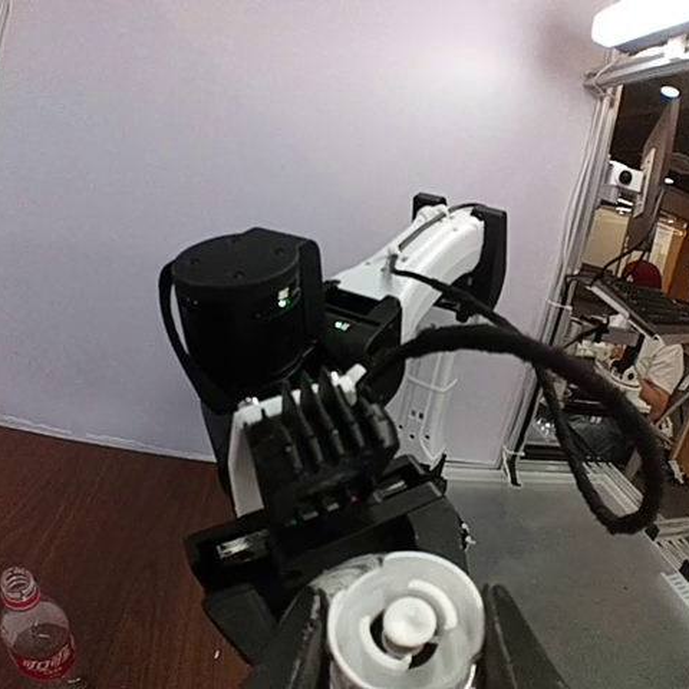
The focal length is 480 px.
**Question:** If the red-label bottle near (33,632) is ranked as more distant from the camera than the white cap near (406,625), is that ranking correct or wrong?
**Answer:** correct

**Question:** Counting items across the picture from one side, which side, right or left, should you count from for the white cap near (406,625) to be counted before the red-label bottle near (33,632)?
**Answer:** right

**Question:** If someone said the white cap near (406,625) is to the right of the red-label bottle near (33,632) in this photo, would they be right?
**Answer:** yes

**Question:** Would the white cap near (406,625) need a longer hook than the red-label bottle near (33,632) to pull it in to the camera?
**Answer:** no

